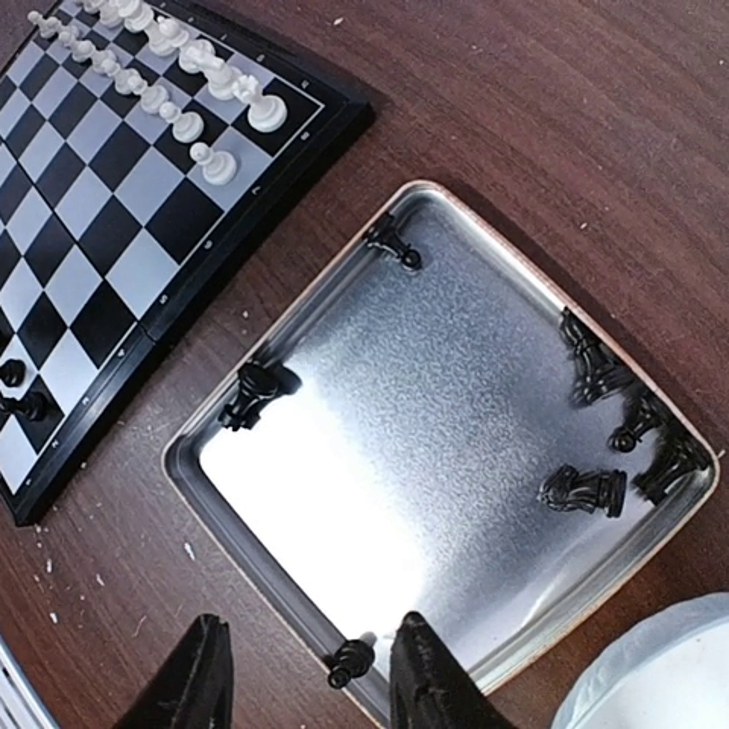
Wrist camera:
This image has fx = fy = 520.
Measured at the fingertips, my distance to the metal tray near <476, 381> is 12.7cm.
